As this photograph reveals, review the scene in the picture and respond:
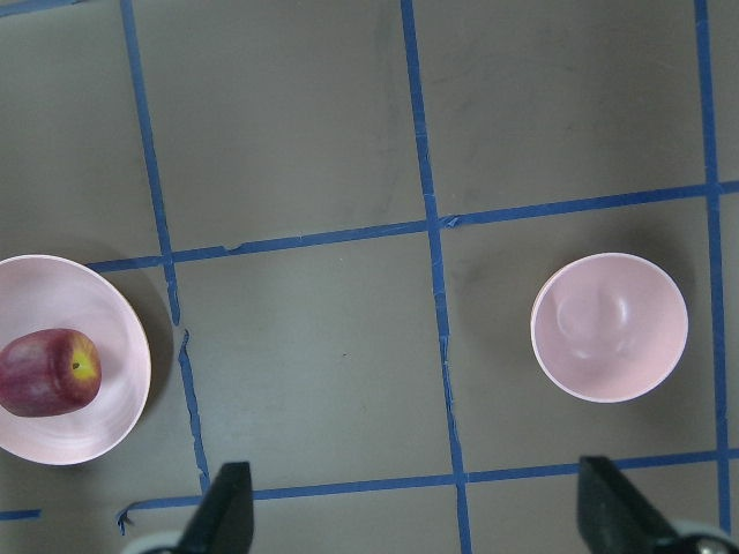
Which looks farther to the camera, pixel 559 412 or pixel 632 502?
pixel 559 412

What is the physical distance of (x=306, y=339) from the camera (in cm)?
48.9

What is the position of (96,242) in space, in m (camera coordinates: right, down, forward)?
(-0.252, -0.033, 0.491)

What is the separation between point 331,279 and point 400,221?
0.080m

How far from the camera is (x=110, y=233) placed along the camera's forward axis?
0.489 meters

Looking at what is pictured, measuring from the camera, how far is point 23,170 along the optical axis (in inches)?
19.21

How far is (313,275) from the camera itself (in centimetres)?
48.1

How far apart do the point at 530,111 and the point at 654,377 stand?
23.9 cm

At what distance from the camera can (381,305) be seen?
48.0 cm

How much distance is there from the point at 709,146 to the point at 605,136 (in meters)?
0.085

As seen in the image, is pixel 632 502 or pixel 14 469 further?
pixel 14 469

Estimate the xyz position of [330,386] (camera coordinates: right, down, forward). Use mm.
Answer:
(-37, 99, 494)

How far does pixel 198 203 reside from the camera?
0.480 m

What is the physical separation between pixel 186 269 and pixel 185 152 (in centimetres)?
10.4

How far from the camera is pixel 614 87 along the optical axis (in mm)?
442

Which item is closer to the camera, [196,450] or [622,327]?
[622,327]

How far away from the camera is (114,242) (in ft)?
1.608
